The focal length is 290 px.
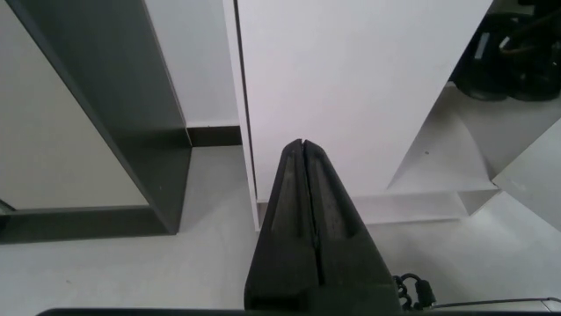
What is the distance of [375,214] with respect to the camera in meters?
0.65

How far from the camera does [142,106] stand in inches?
19.23

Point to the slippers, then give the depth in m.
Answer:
[513,62], 0.417 m

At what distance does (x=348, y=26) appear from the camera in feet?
0.96

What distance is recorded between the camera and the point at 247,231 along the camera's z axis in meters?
0.64

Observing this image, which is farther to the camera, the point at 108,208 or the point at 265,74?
the point at 108,208

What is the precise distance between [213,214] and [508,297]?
0.64m

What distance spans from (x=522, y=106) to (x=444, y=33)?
31.0cm

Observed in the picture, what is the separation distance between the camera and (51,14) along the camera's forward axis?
0.29 metres

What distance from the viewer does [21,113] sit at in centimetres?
34.5

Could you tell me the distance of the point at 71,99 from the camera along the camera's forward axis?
0.34 meters

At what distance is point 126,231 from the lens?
620 mm

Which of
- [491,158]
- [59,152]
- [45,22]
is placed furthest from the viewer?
[491,158]

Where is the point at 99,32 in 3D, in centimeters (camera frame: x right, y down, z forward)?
(-23.5, -16.4, 37.2)

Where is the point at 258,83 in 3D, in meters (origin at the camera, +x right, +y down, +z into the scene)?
(-0.025, -0.087, 0.338)

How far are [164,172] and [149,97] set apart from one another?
150mm

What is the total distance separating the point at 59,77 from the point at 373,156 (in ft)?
1.39

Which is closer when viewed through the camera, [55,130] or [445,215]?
[55,130]
